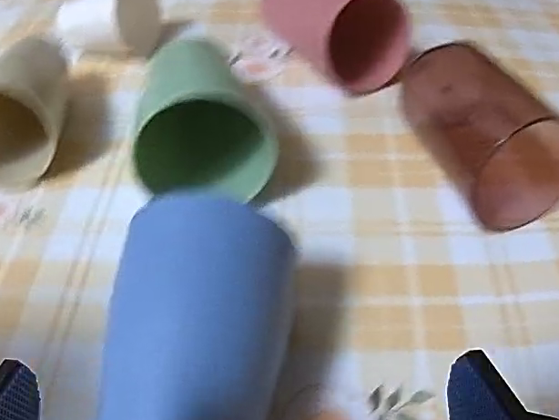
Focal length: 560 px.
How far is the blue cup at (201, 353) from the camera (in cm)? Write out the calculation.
Real span ≈ 6.0 cm
Edge pixels: (106, 335), (280, 368)
Span in the image = √((280 − 106)² + (368 − 335)²) = 177 px
Distance from the camera = focal length × real span / span in the image = 560 × 6.0 / 177 = 19.0 cm
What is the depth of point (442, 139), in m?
0.272
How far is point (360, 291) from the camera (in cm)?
25.3
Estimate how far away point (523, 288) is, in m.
0.243
